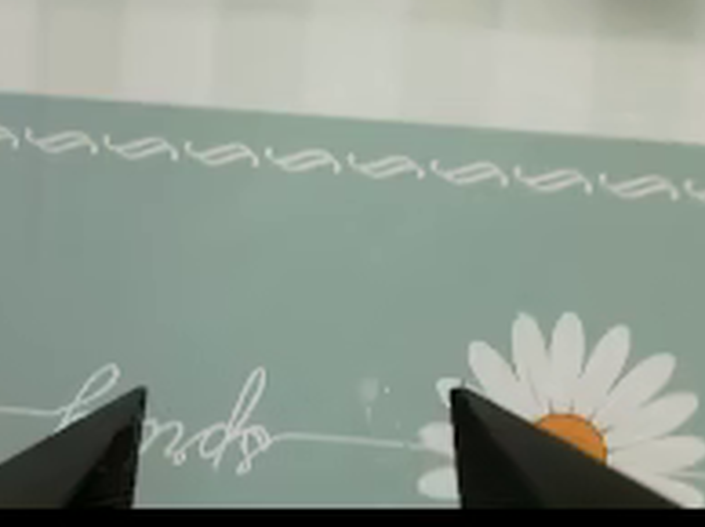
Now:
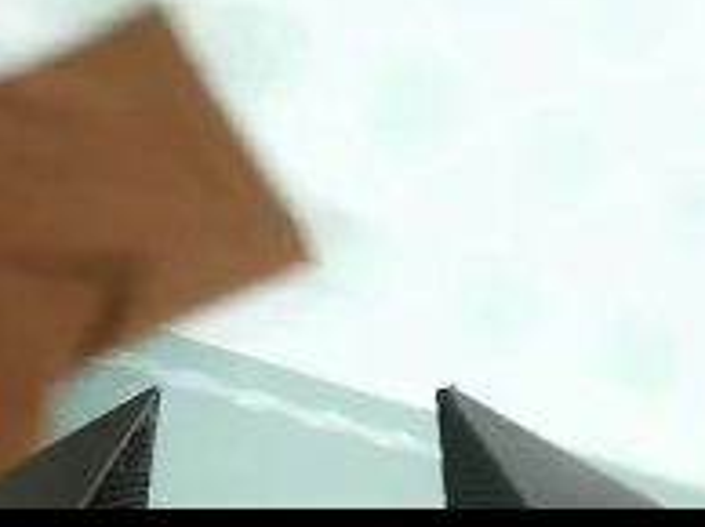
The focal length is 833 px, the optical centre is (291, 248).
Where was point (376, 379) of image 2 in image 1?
[311, 105]
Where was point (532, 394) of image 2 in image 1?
[492, 78]
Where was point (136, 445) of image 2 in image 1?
on the gripper
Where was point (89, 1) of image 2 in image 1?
out of view
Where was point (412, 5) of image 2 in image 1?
out of view
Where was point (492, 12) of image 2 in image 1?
out of view
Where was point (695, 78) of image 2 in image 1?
out of view
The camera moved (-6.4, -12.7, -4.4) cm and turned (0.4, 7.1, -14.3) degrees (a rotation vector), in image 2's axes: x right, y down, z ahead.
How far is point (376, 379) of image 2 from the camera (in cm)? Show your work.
Same point in image 1: (311, 105)
Lens distortion: small
With the camera's turn undone = (311, 105) rotated by (-0.4, -7.1, 14.3) degrees = (243, 107)
Shift in y = 107 - 379 = -272 px
Pixels from centre = 107 - 248 = -141 px
Depth = (focal length * move down - pixels from centre * move ahead) / shift = (833 * (-12.7) - (-141) * (-4.4)) / (-272) = (-10579.1 - 620.4) / (-272) = -11199.5 / (-272) = 41.2 cm
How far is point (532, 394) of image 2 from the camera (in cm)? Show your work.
Same point in image 1: (492, 78)
Lens distortion: small
With the camera's turn undone = (492, 78) rotated by (-0.4, -7.1, 14.3) degrees = (420, 129)
Shift in y = 129 - 394 = -265 px
Pixels from centre = 129 - 248 = -119 px
Depth = (focal length * move down - pixels from centre * move ahead) / shift = (833 * (-12.7) - (-119) * (-4.4)) / (-265) = (-10579.1 - 523.6) / (-265) = -11102.7 / (-265) = 41.9 cm
